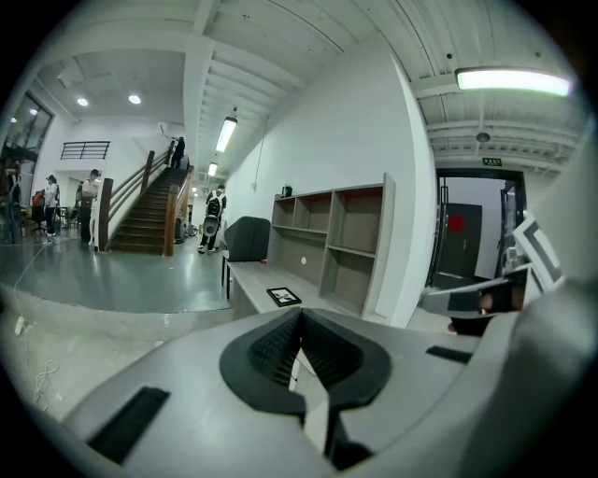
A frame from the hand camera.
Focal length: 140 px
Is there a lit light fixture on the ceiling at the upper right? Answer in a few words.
Yes, there is.

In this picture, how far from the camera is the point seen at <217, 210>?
273.7 cm

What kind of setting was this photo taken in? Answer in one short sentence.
It was taken in a large indoor space with white walls and a high ceiling.

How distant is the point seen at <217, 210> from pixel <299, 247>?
249.5 cm

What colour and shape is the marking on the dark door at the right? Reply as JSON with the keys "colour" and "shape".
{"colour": "red", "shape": "round"}

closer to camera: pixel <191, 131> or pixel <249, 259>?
pixel <249, 259>

